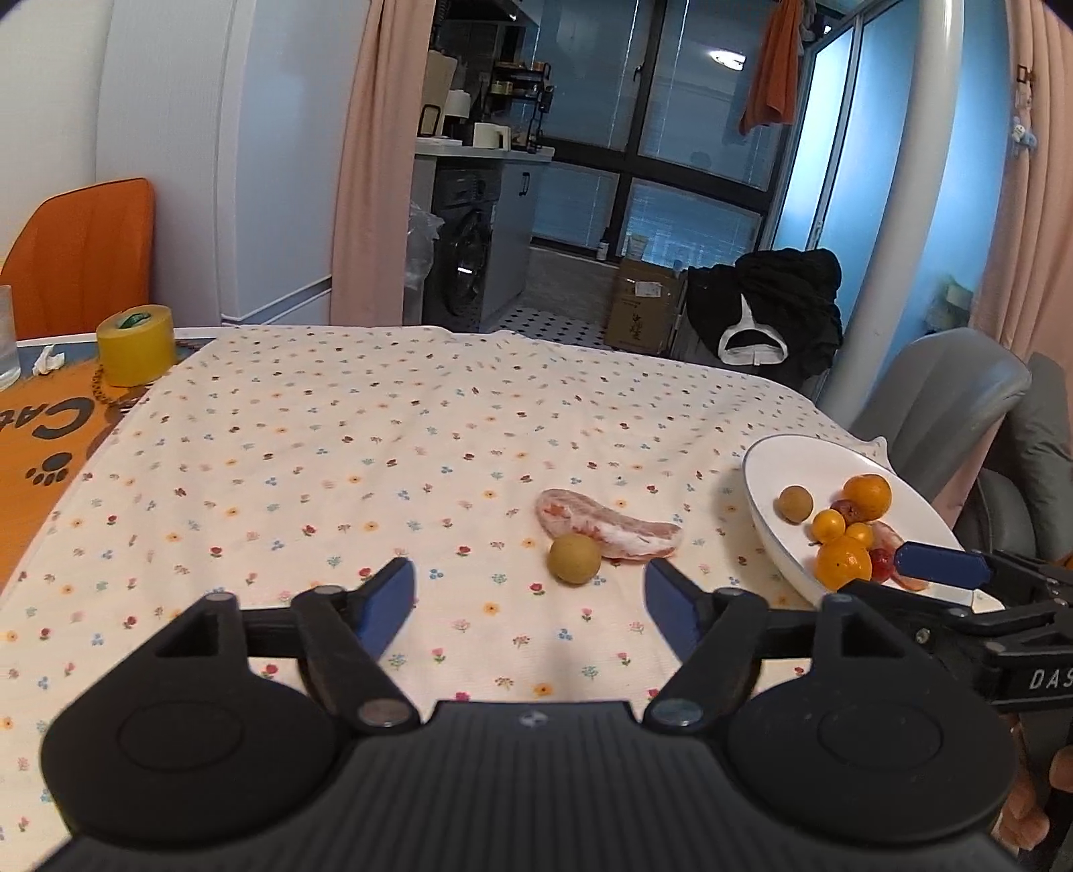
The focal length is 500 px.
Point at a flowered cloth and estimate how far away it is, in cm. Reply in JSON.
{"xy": [285, 461], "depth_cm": 29.4}
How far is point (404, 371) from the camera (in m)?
0.42
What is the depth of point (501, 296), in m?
2.44
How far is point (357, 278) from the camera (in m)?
1.12
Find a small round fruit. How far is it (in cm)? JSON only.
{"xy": [571, 555], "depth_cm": 25.0}
